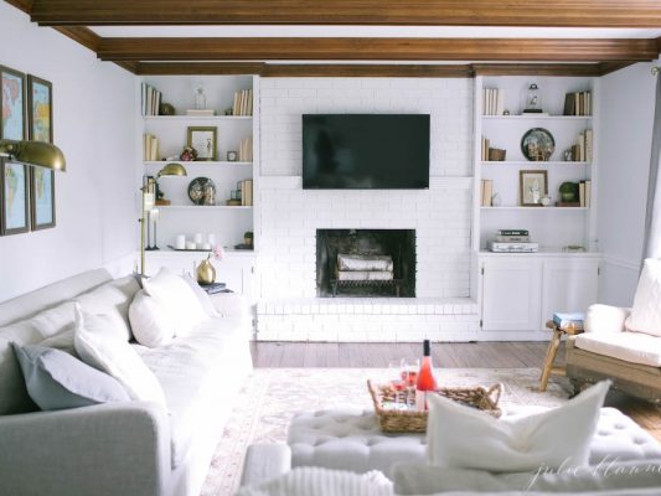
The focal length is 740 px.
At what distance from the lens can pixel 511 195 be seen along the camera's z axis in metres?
7.38

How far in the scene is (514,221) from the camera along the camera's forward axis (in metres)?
7.43

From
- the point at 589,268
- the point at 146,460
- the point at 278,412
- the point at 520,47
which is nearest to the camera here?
the point at 146,460

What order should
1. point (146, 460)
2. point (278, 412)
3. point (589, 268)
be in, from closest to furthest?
point (146, 460) < point (278, 412) < point (589, 268)

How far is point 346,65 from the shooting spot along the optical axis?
23.0 feet

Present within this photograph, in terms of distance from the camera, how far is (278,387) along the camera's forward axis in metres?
5.41

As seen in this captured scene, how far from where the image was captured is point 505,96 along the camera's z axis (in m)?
7.28

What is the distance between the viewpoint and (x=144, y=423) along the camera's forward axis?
2784 millimetres

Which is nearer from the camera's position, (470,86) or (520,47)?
(520,47)

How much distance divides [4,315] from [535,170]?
208 inches

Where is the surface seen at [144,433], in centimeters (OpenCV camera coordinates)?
(-70, 69, 278)

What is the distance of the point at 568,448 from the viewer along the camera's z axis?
1871 mm

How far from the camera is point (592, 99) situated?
716cm

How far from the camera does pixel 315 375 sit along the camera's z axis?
18.9 ft

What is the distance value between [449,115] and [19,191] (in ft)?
13.9

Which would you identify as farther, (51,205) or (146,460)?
(51,205)

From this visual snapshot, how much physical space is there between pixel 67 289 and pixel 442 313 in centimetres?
367

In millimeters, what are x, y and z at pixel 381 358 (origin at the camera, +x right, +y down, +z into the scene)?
(435, 950, 6375)

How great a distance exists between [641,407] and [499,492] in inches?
151

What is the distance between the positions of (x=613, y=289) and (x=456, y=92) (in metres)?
2.35

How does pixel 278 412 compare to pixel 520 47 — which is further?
pixel 520 47

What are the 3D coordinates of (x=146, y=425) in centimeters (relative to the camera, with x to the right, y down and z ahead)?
(-69, 67, 278)

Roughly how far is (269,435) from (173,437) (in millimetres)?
1380
